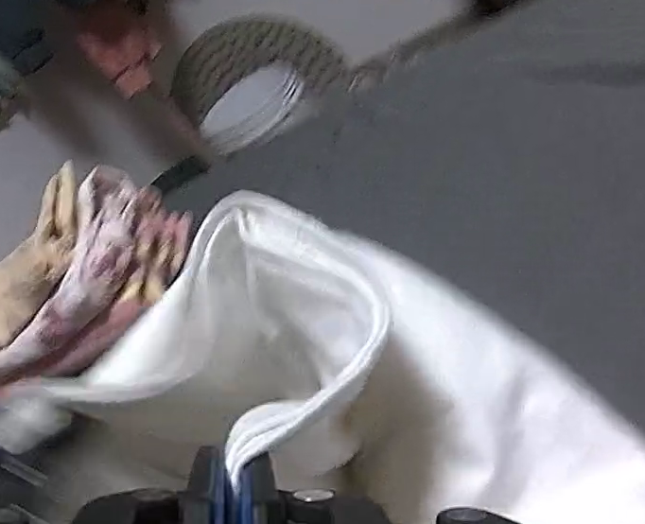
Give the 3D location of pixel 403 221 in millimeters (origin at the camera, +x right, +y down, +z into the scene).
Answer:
(56, -28, 481)

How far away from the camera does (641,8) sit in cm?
49.9

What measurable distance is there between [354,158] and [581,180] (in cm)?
22.2

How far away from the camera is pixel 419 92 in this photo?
604 millimetres

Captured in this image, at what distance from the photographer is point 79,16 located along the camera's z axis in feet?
4.671

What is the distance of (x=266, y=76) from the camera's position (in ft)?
5.195

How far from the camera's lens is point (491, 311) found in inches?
14.82

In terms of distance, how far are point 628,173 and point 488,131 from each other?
134 millimetres

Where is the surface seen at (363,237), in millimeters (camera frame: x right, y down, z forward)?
(29, -17, 493)

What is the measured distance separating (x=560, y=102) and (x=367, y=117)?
0.654 feet

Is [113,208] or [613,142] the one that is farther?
[113,208]

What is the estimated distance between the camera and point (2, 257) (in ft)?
4.363

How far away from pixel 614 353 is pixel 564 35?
32.7 cm

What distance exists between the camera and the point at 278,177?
64.0 cm

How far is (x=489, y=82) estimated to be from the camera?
0.548 m

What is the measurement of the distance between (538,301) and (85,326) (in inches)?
14.25

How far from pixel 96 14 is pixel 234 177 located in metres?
0.972

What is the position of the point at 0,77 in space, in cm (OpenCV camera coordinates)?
(-71.6, -42.8, 142.8)

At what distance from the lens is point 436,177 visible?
1.629 feet
